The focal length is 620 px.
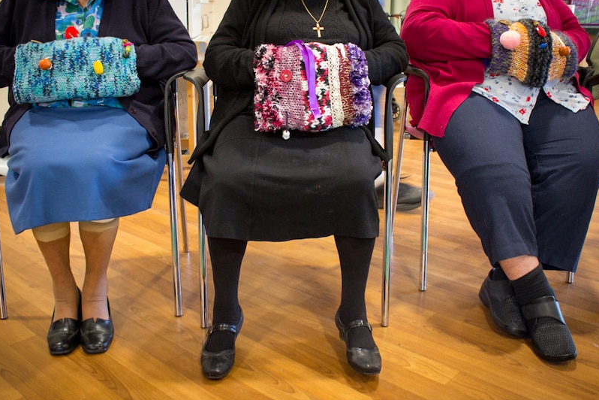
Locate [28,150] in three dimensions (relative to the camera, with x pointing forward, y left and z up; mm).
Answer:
(1578, 693, 127)

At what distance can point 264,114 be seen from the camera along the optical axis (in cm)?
153

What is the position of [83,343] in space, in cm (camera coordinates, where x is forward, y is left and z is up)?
(165, 57, -38)

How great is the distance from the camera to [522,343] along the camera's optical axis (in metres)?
1.70

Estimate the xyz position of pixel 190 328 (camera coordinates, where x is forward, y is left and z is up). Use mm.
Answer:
(1782, 314, -367)

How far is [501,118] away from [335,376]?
858 millimetres

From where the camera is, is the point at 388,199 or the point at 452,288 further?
the point at 452,288

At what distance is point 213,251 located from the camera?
155 cm

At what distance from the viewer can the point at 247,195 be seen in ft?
4.86

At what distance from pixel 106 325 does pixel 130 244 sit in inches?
29.0

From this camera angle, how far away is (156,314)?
6.11 ft

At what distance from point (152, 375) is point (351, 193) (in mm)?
667

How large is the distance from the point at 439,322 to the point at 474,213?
345 millimetres

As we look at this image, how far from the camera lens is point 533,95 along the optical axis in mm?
1818

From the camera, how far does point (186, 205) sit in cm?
288

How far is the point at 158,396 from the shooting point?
1.46m

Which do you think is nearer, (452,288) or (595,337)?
(595,337)

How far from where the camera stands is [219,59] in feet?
5.32

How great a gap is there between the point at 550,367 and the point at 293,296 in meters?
0.78

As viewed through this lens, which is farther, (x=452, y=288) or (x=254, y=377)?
(x=452, y=288)

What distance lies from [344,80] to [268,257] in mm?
945
